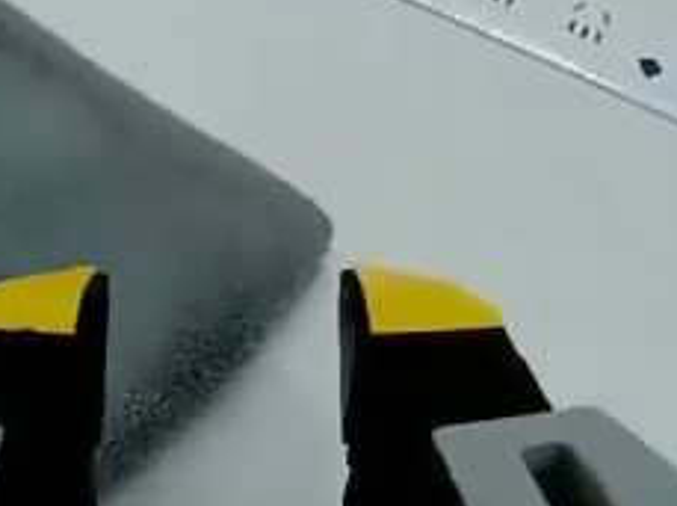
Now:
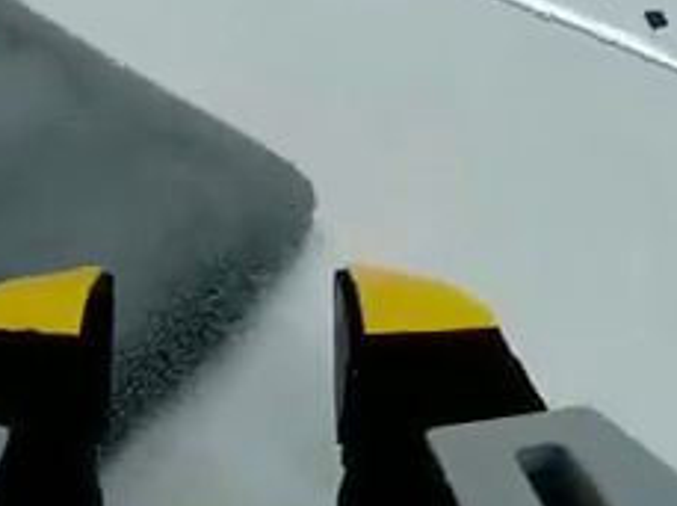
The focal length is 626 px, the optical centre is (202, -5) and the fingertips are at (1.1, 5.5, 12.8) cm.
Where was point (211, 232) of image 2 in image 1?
[237, 261]
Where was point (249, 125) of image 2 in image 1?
[270, 162]
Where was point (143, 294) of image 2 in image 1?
[170, 318]
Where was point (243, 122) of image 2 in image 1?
[265, 159]
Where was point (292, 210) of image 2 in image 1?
[310, 242]
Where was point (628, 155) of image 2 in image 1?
[620, 197]
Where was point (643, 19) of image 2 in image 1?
[637, 66]
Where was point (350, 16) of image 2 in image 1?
[363, 57]
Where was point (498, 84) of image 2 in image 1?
[500, 127]
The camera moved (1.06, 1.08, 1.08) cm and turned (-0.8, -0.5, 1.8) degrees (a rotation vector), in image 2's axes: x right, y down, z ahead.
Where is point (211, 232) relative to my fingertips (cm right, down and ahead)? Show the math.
Same point in image 1: (237, 261)
Lens distortion: noticeable, but triangulation still works here
With the camera's turn undone = (237, 261) rotated by (0.8, 0.5, -1.8) degrees = (250, 250)
Parallax in x = 250 - 211 = 39 px
Pixels from centre = 250 - 202 = 48 px
Depth = (focal length * move right - pixels from centre * move ahead) / parallax = (626 * 1.06 - 48 * 1.08) / 39 = (663.56 - 51.84) / 39 = 611.72 / 39 = 15.7 cm
Right of the camera: about 0.2 cm
Down from the camera: about 6.2 cm
Offset = (right, down, depth) - fingertips = (0.2, 6.2, 15.7) - (1.1, 5.5, 12.8) = (-0.9, 0.7, 2.9) cm
If I closed now, would that point be between the fingertips? no
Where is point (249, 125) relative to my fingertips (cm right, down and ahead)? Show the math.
Same point in image 1: (270, 162)
Lens distortion: small
With the camera's turn undone = (270, 162) rotated by (0.8, 0.5, -1.8) degrees = (280, 151)
Parallax in x = 280 - 249 = 31 px
Pixels from centre = 280 - 202 = 78 px
Depth = (focal length * move right - pixels from centre * move ahead) / parallax = (626 * 1.06 - 78 * 1.08) / 31 = (663.56 - 84.24) / 31 = 579.32 / 31 = 18.7 cm
Right of the camera = (x - centre x) * depth / focal length = (249 - 202) * 18.7 / 626 = 1.4 cm
Down from the camera = (y - centre y) * depth / focal length = (125 - (-5)) * 18.7 / 626 = 3.9 cm
Offset = (right, down, depth) - fingertips = (1.4, 3.9, 18.7) - (1.1, 5.5, 12.8) = (0.3, -1.6, 5.9) cm
If I closed now, would that point be between the fingertips? no
